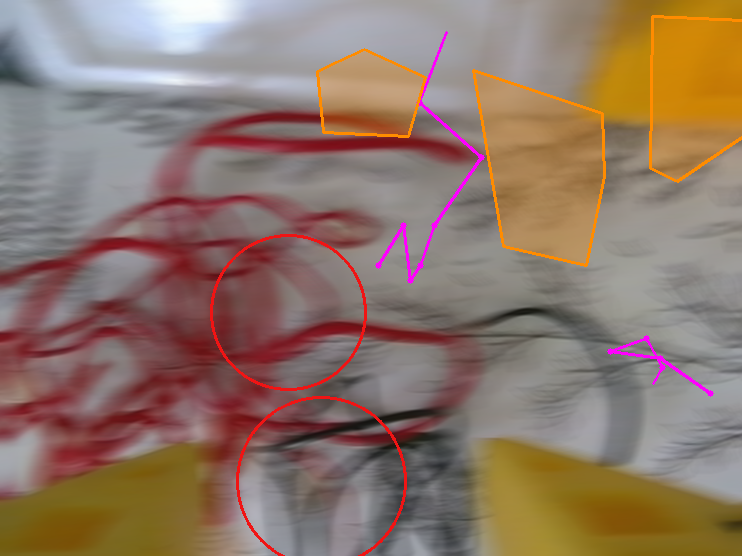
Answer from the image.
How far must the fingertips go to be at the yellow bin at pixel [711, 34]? 89 millimeters
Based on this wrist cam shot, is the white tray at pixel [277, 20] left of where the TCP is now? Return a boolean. True
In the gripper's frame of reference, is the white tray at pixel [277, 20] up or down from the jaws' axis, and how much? Up: 69 millimeters
